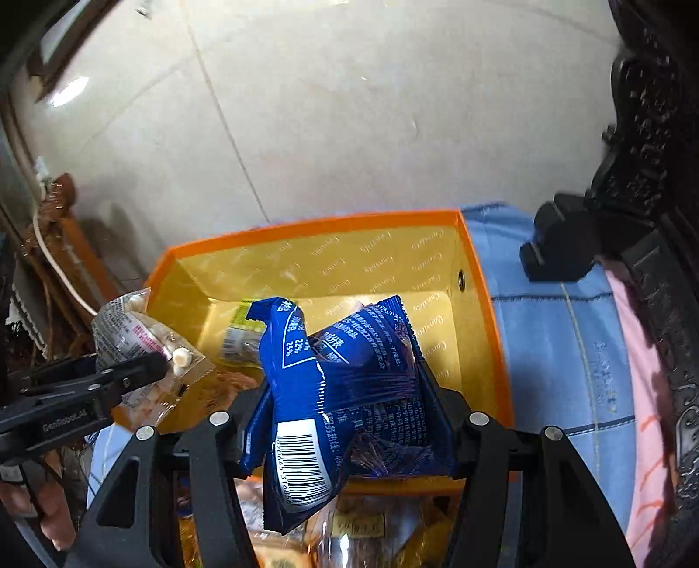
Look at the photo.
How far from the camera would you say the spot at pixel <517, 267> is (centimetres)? 30.2
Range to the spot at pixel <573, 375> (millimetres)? 205
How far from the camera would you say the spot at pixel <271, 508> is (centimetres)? 6.3
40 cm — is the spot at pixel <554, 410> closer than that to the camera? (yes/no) yes
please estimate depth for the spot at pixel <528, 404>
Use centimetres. 20.4
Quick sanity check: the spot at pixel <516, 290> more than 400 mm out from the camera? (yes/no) no
